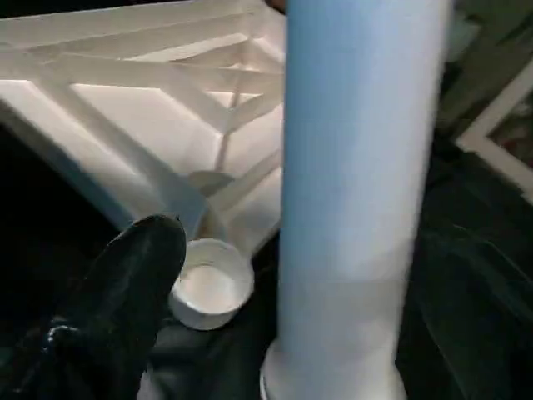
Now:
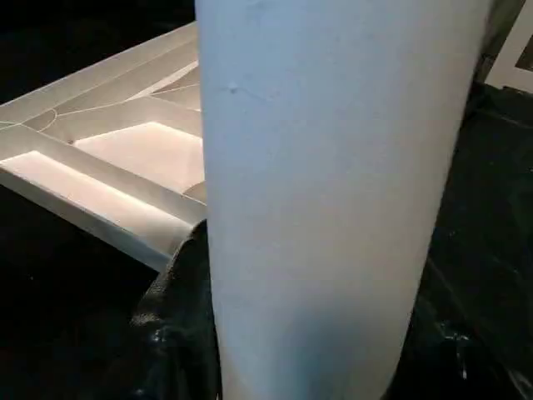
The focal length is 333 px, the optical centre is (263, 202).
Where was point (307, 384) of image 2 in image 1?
out of view
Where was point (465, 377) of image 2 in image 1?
out of view
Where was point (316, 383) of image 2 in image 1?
out of view
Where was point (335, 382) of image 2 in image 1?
out of view
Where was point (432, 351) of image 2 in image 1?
out of view
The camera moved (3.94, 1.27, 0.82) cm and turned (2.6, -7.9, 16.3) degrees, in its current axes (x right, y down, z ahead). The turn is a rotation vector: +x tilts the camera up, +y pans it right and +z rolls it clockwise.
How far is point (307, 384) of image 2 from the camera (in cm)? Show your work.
Match in image 1: out of view, so can't triangulate
Depth by eye ≈ 6.8 cm
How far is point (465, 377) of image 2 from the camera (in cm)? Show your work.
Match in image 1: out of view, so can't triangulate
Depth by eye ≈ 5.8 cm
